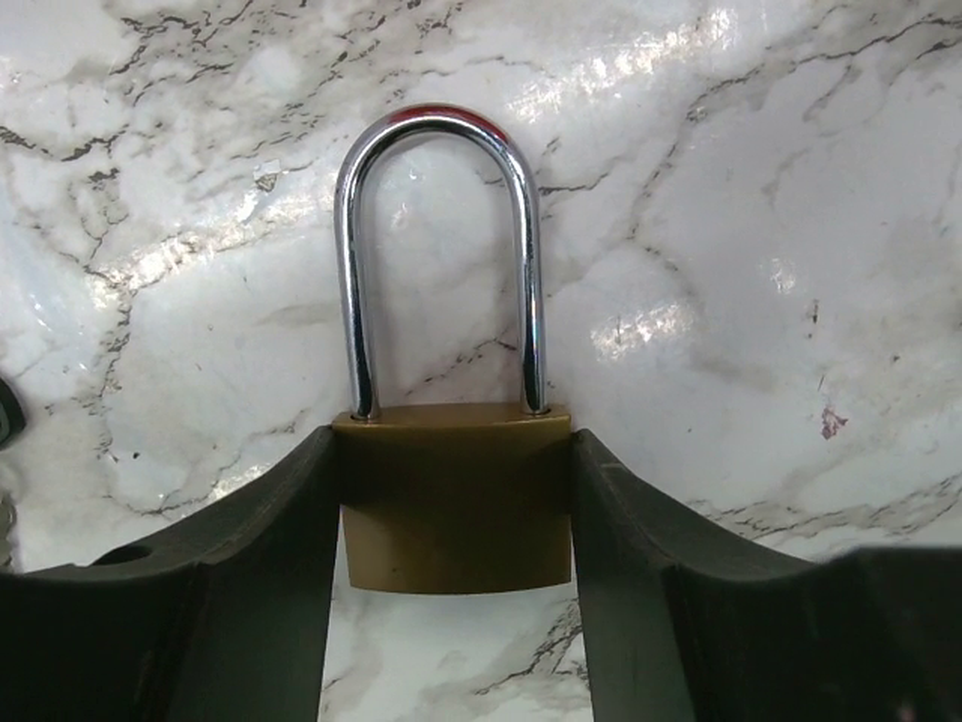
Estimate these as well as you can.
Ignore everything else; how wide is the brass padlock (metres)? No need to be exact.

0.05

